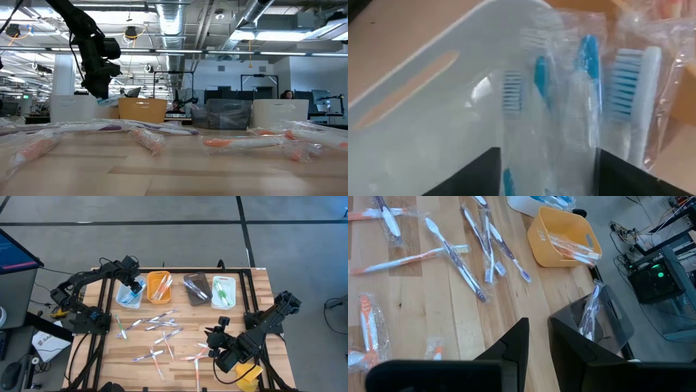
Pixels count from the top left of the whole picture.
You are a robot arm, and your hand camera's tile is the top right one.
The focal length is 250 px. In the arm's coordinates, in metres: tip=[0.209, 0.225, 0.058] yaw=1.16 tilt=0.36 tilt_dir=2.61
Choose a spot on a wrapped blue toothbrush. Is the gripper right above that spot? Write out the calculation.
Wrapped blue toothbrush: at (564, 104)
Going straight down, the gripper lands at: (549, 158)
Gap right in the picture ~ 0.004 m
Gap up in the picture ~ 0.023 m
Picture right, in the arm's axes = (cos(yaw), sin(yaw)) = (cos(1.16), sin(1.16)) = (0.399, 0.917)
Picture up, in the arm's axes = (-sin(yaw), cos(yaw)) = (-0.917, 0.399)
Move = gap right * picture right + gap up * picture up = 0.004 * (0.399, 0.917) + 0.023 * (-0.917, 0.399) = (-0.019, 0.013) m
New position = tip + move = (0.209, 0.225) + (-0.019, 0.013) = (0.190, 0.238) m
Length of the move = sqrt((-0.019)**2 + 0.013**2) = 0.023 m
Lined up (within 0.02 m)? 0.023 >= 0.02, so no
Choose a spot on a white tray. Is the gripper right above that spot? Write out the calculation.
White tray: at (393, 143)
Going straight down, the gripper lands at: (549, 158)
Gap right in the picture ~ -0.096 m
Gap up in the picture ~ 0.001 m
Picture right, in the arm's axes = (cos(yaw), sin(yaw)) = (cos(1.16), sin(1.16)) = (0.399, 0.917)
Picture up, in the arm's axes = (-sin(yaw), cos(yaw)) = (-0.917, 0.399)
Move = gap right * picture right + gap up * picture up = -0.096 * (0.399, 0.917) + 0.001 * (-0.917, 0.399) = (-0.039, -0.088) m
New position = tip + move = (0.209, 0.225) + (-0.039, -0.088) = (0.170, 0.137) m
Length of the move = sqrt((-0.039)**2 + (-0.088)**2) = 0.096 m
Lined up (within 0.02 m)? 0.096 >= 0.02, so no
